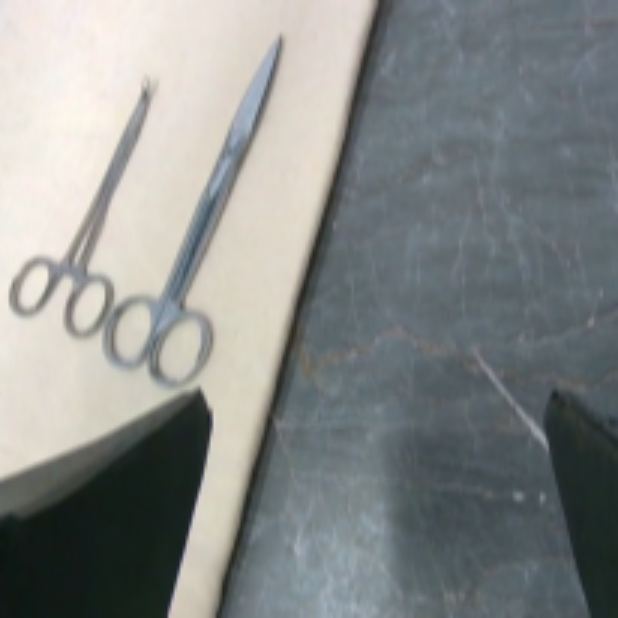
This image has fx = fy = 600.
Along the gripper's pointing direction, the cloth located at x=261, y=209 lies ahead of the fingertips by 0.114 meters.
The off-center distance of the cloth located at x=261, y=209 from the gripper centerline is 0.047 meters to the left.
